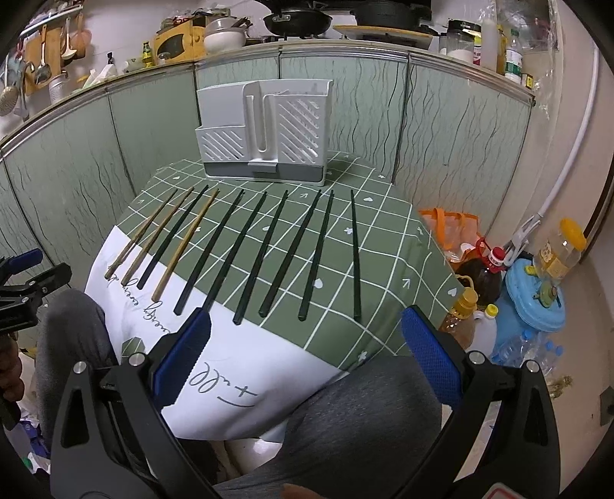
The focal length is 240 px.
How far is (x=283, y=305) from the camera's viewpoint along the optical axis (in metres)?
0.232

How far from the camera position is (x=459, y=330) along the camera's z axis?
38.3 centimetres

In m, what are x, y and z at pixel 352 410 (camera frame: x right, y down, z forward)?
(0.041, 0.141, 0.163)

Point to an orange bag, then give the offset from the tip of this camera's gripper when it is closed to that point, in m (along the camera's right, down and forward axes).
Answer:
[449,227], offset (0.453, -0.094, 0.510)

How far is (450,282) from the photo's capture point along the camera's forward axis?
0.289 metres

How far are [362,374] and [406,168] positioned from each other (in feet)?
2.340

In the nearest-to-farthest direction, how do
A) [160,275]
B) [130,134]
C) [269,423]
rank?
[269,423] → [160,275] → [130,134]

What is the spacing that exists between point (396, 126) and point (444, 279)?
1.883ft

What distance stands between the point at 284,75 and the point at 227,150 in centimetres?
53.1

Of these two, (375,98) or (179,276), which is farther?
(375,98)

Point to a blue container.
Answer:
[537,307]

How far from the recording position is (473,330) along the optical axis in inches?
15.30

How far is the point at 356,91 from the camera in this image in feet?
2.083

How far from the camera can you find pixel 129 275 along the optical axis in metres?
0.249

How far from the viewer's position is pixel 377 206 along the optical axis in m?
0.363

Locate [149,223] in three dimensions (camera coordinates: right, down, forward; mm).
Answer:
(-256, -36, 331)

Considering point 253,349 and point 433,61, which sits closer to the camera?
point 253,349

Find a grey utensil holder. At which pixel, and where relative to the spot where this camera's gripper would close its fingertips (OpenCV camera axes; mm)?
(265,134), offset (-65, -218, 227)

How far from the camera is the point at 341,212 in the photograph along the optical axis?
34.9 cm

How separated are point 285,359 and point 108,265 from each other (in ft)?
0.944
